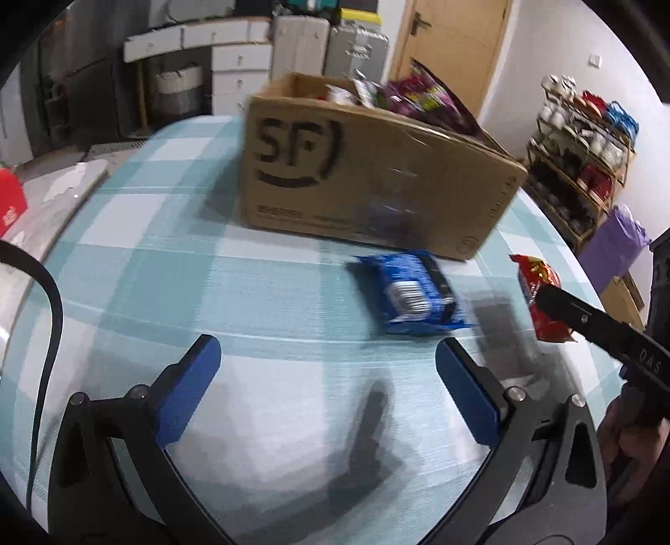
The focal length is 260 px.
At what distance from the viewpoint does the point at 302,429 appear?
0.11 meters

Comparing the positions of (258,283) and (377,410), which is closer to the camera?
(377,410)

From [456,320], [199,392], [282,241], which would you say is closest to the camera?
[199,392]

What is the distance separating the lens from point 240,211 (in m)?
0.20

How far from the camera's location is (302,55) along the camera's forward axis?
1120 mm

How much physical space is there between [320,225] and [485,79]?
2729 millimetres

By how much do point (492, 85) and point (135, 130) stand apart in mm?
3165

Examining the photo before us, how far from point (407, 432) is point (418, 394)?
0.02m

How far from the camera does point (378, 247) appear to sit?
0.649 feet

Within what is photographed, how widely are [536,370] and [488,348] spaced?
0.186 feet

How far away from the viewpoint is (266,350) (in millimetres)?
132

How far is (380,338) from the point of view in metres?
0.15

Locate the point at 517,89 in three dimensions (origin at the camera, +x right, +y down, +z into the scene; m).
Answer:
(1.692, -1.562, 1.428)

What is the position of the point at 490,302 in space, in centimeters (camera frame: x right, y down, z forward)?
(13.3, 3.1, 18.0)

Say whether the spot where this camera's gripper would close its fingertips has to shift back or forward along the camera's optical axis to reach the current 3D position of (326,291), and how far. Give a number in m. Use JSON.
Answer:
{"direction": "forward", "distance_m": 0.035}

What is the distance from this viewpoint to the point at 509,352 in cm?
15.0

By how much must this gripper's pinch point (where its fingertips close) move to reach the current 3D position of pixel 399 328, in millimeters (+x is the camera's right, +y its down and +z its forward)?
(42, 3, 14)

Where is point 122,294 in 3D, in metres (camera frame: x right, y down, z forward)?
(-0.139, 0.021, 0.134)

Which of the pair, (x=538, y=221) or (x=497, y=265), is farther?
(x=538, y=221)

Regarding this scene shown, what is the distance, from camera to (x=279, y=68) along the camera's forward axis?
45.94 inches

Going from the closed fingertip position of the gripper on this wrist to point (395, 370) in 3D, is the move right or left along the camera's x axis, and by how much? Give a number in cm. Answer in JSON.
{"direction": "right", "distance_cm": 3.8}

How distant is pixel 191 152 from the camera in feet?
0.89

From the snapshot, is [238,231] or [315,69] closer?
[238,231]

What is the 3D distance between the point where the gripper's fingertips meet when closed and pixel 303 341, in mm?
18

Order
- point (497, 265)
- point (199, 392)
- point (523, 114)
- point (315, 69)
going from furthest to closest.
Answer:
point (523, 114)
point (315, 69)
point (497, 265)
point (199, 392)

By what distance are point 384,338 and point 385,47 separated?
5.400 feet

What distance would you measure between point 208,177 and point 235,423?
22.7cm
